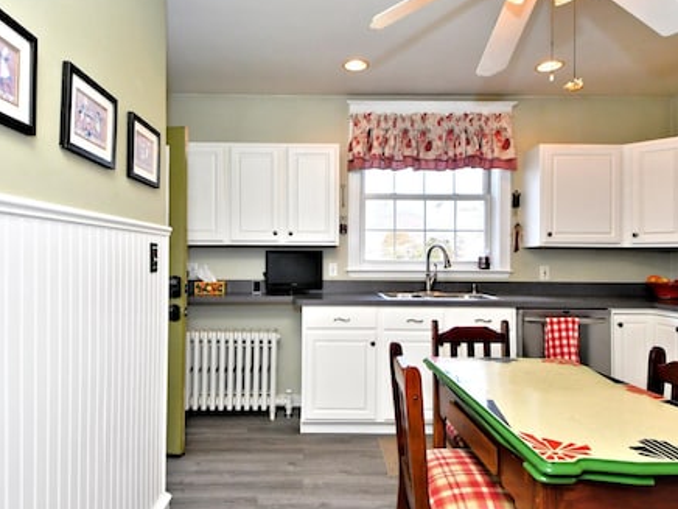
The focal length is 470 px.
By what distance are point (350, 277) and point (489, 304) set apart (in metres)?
1.16

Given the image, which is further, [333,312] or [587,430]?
[333,312]

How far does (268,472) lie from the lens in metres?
2.69

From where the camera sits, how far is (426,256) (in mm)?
3988

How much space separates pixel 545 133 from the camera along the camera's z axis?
4017 millimetres

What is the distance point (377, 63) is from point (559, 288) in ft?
7.81

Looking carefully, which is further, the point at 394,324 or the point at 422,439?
the point at 394,324

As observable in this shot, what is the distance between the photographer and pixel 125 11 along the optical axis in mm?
1740

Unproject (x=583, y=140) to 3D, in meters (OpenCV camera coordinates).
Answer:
(2.06, -0.96, 4.02)

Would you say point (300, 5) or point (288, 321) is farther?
point (288, 321)

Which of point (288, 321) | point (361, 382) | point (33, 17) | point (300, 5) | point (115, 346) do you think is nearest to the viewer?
point (33, 17)

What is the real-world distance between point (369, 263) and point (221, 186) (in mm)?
1349

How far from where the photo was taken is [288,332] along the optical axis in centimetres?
391

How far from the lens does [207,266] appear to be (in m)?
3.91

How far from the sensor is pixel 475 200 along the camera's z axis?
4.11m

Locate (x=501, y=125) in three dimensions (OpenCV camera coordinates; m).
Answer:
(1.31, -1.04, 3.86)

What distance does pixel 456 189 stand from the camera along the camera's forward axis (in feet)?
13.5

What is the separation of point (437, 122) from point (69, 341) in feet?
10.7

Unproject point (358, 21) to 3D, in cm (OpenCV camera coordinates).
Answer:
(11, -134, 273)

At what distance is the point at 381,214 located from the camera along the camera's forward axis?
13.3 feet

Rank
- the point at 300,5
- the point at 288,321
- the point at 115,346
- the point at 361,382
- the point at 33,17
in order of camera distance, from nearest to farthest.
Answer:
1. the point at 33,17
2. the point at 115,346
3. the point at 300,5
4. the point at 361,382
5. the point at 288,321

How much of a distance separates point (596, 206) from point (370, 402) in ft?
7.50

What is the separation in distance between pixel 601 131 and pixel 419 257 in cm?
186
